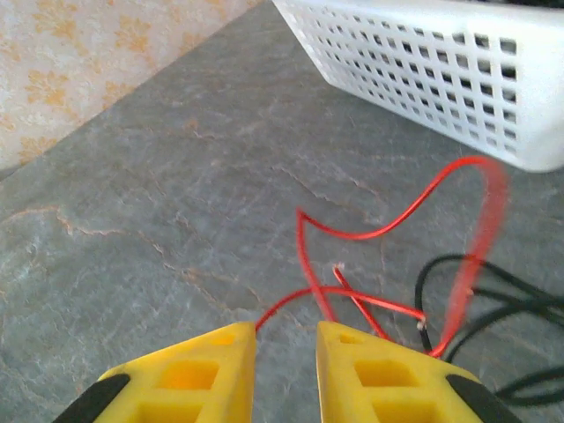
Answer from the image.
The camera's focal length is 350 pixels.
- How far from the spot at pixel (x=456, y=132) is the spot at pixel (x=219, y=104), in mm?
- About 233mm.
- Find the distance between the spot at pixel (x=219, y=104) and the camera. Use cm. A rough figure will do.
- About 35cm.
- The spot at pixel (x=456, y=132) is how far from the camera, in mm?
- About 205mm.
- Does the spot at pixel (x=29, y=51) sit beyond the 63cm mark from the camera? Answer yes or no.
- No.
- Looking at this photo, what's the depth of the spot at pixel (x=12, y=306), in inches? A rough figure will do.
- About 10in.
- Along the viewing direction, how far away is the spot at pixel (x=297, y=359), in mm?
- About 170mm.
